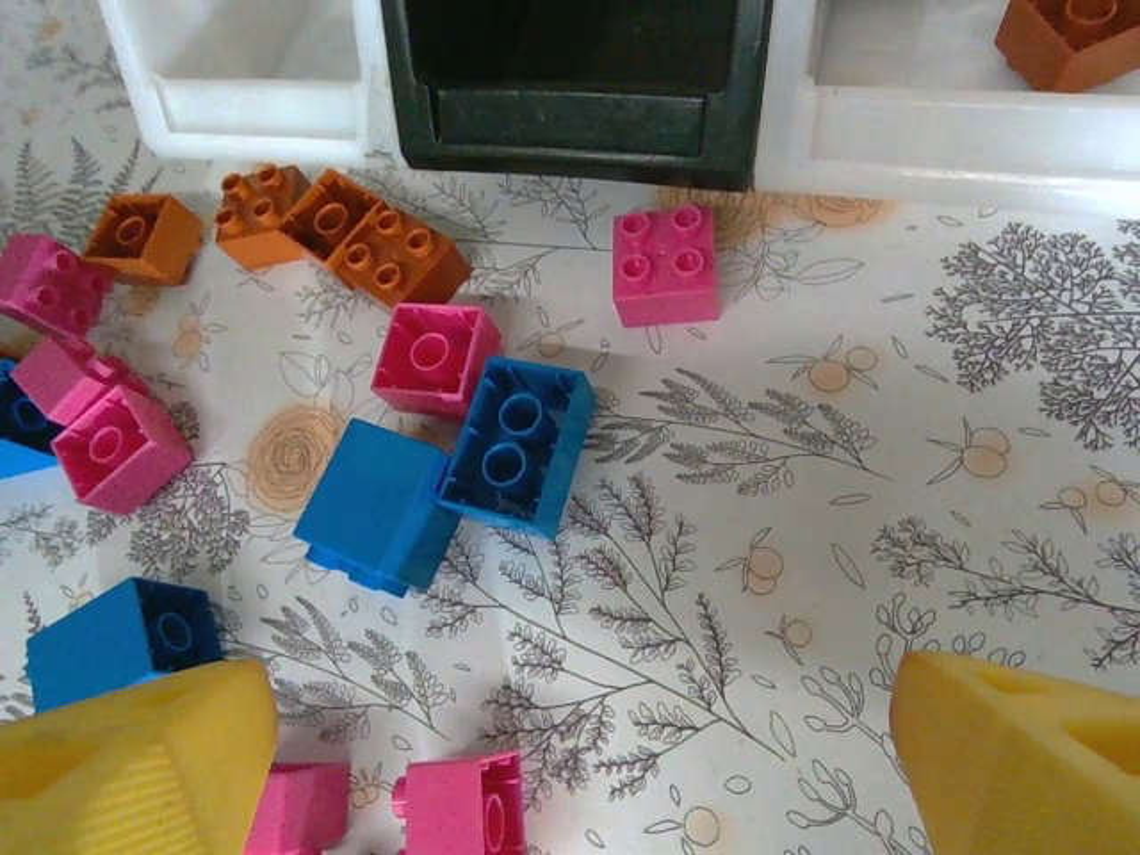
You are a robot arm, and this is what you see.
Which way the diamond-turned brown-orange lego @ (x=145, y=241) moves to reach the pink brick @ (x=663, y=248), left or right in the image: right.
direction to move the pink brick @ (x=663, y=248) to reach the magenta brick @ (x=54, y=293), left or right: left
